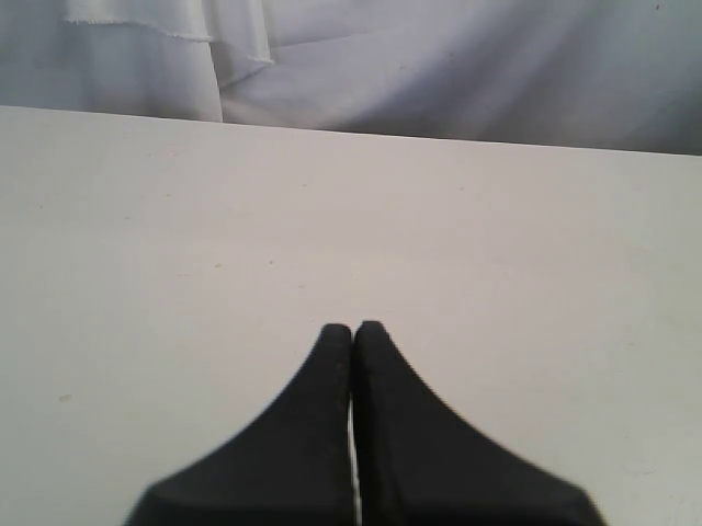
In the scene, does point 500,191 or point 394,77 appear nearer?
point 500,191

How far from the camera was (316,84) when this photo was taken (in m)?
0.876

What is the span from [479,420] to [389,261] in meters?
0.162

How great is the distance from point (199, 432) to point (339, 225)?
23.5cm

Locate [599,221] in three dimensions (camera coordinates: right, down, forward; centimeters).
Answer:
(23.8, -1.6, 51.7)

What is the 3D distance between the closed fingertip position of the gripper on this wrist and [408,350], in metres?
0.254

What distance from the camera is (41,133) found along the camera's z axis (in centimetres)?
63.2

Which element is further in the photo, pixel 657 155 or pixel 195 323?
pixel 657 155

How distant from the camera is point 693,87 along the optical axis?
819 mm

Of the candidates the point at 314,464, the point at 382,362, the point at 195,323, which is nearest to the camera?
the point at 314,464

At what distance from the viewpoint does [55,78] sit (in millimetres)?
862

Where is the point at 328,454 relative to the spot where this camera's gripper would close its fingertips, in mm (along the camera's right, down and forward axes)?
(-4, -6, -54)

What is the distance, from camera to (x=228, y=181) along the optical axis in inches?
21.90

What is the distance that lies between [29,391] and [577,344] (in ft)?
1.163

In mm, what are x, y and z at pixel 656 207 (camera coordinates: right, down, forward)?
(307, -31, 544)

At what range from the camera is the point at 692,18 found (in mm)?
770

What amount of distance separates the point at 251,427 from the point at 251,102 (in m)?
0.891

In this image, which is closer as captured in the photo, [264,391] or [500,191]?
[264,391]

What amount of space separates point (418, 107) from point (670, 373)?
0.599 meters

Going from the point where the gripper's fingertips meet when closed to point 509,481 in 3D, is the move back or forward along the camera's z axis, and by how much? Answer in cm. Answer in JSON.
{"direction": "back", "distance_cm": 6.1}

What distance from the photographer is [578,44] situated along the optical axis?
79.9cm

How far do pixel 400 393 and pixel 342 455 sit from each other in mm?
21

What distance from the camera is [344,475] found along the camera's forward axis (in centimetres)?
6.1

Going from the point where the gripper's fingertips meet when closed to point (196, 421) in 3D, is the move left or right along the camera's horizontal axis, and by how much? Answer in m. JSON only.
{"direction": "left", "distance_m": 0.089}

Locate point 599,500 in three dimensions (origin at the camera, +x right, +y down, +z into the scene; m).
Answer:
(0.130, 0.136, 0.283)

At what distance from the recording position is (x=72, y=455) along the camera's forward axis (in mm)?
293

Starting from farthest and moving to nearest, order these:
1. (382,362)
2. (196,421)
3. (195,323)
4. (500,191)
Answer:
1. (500,191)
2. (195,323)
3. (196,421)
4. (382,362)
